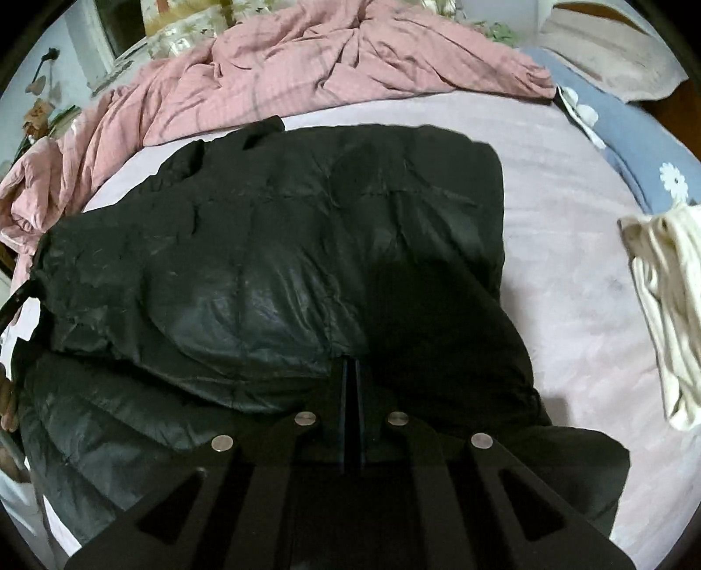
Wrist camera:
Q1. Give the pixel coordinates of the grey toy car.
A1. I can't answer that: there isn't a grey toy car in the photo.

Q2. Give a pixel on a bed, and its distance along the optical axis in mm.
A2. (561, 246), 162 mm

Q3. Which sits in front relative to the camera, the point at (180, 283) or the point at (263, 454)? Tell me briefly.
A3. The point at (263, 454) sits closer.

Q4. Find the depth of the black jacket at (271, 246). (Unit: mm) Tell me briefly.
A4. Approximately 140 mm.

